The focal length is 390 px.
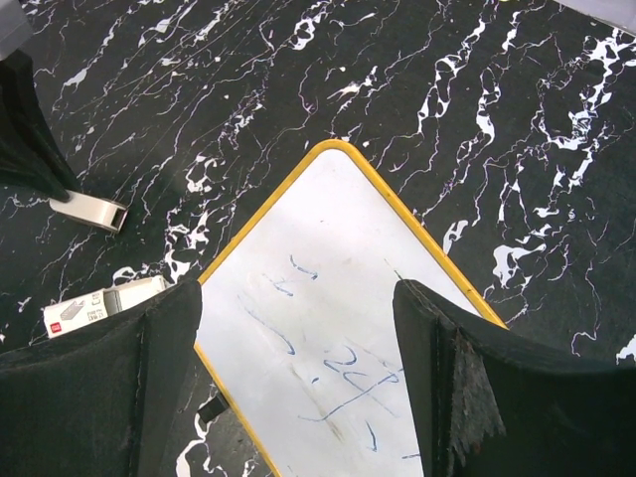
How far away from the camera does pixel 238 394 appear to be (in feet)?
1.00

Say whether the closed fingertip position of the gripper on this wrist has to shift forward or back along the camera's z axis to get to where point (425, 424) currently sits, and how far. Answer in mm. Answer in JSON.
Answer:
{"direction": "back", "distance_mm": 40}

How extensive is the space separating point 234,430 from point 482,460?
299 mm

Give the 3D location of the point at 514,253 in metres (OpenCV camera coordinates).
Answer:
(0.180, 0.011, 0.359)

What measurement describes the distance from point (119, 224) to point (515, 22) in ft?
1.51

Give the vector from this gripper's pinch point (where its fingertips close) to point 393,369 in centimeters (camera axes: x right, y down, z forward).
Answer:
(5.4, 6.2, 9.2)

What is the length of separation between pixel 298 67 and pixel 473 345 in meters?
0.40

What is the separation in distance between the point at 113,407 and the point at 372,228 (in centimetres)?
17.7

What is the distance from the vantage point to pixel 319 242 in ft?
0.83

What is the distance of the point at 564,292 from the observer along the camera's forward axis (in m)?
0.35

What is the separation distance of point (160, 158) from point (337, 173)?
0.772ft

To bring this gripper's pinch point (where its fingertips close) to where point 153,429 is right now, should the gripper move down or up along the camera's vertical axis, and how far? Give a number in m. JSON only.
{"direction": "down", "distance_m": 0.033}

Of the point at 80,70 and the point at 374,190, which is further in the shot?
the point at 80,70

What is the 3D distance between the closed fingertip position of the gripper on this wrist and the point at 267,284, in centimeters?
13.3

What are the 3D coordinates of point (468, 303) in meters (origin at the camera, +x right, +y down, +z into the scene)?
(0.082, 0.034, 0.214)

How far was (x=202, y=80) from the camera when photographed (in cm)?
41.5

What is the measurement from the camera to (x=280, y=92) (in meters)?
0.41

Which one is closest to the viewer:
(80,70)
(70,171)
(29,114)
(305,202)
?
(305,202)

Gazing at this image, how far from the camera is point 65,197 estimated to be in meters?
0.34

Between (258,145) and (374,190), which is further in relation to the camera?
(258,145)

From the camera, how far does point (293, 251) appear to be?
265 millimetres

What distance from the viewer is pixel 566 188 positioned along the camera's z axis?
37.2 centimetres

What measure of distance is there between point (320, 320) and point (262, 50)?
312 millimetres

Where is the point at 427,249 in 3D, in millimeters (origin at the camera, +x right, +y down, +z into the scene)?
(62, 4, 222)

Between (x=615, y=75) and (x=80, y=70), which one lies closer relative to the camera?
(x=615, y=75)

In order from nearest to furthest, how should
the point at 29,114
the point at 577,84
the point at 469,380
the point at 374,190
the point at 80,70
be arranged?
the point at 469,380 → the point at 374,190 → the point at 29,114 → the point at 577,84 → the point at 80,70

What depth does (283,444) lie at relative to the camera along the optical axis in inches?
11.44
